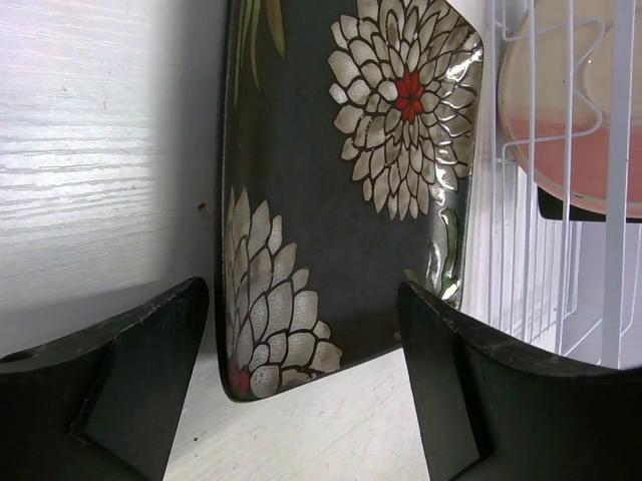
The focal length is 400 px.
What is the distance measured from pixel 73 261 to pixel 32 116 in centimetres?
4.3

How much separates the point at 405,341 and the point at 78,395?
0.098 meters

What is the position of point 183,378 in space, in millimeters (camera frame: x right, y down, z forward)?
(-42, 44, 127)

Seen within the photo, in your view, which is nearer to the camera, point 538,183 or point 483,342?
point 483,342

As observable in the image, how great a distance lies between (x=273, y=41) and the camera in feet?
0.492

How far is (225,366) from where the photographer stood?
13.3cm

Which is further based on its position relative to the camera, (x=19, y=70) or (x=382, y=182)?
(x=382, y=182)

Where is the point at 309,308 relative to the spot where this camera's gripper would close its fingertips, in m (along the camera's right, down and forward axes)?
(0.003, 0.013, 0.033)

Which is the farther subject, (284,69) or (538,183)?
(538,183)

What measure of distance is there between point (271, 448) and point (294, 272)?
90 millimetres

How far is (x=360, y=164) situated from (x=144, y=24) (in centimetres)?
11.4

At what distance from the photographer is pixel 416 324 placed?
0.392 ft

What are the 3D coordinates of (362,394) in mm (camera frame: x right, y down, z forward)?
(30, 93, 243)

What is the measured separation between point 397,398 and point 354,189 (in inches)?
6.28

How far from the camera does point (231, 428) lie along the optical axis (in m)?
0.173

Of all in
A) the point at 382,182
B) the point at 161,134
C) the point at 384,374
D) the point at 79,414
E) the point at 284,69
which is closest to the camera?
the point at 79,414

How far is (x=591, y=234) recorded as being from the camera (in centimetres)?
58.0

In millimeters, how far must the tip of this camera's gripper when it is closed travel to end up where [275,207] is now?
36

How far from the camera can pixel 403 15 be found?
20.5 centimetres

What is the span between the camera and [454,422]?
87mm

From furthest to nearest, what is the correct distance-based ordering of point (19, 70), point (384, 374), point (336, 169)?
point (384, 374) → point (336, 169) → point (19, 70)

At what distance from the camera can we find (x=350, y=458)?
0.793 ft

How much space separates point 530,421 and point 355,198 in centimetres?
15.4

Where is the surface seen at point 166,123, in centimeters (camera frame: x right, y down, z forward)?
(-5.2, -4.2, 13.8)

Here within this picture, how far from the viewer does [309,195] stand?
179mm

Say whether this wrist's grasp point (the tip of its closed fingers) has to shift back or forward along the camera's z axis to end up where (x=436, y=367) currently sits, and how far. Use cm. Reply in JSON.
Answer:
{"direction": "back", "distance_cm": 4.9}

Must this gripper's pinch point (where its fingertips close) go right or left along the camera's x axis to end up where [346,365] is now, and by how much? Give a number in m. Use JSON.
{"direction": "right", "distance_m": 0.021}
